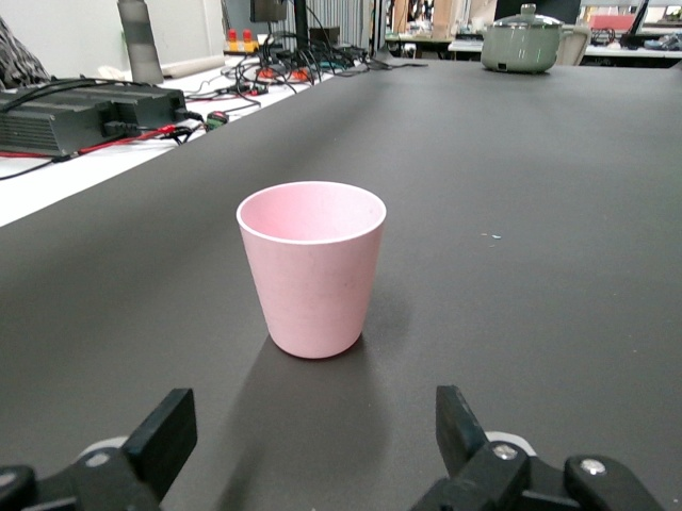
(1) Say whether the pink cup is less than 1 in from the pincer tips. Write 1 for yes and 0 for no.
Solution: 0
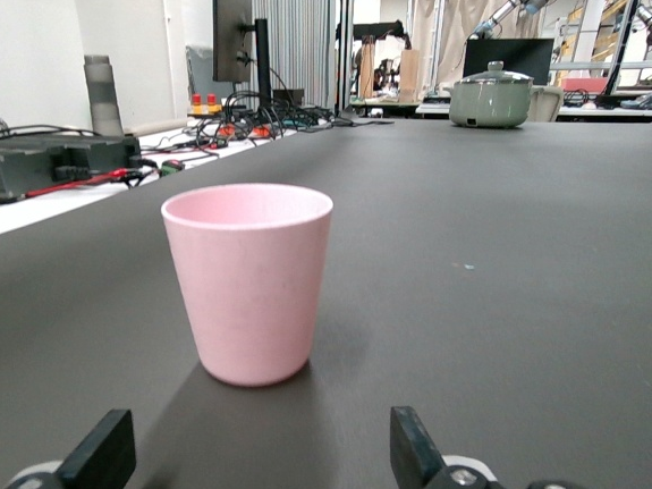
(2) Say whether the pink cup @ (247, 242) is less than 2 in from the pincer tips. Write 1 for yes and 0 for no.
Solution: 0
